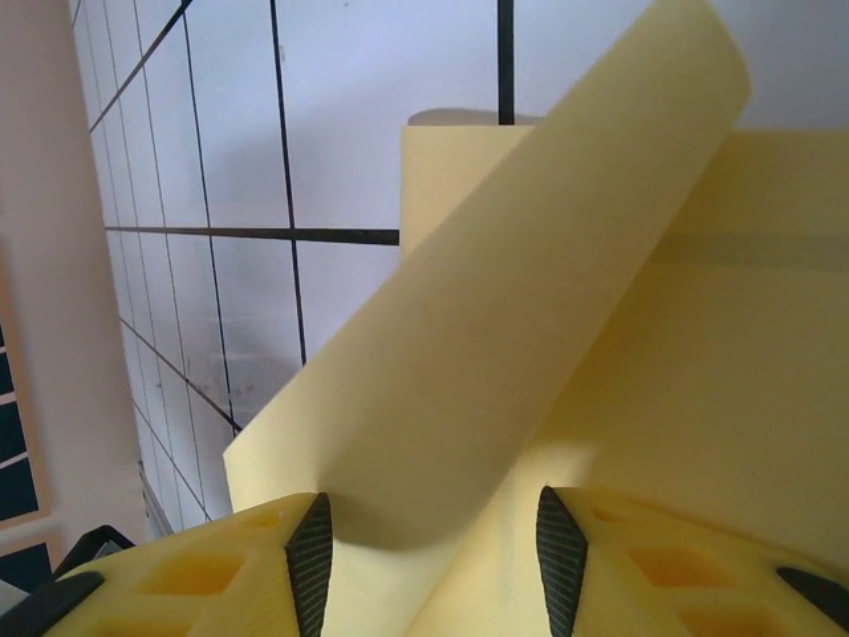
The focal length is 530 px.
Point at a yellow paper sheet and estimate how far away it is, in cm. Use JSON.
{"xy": [407, 418], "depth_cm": 8.5}
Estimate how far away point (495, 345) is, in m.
0.08
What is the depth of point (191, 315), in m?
0.32
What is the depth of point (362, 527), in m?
0.09
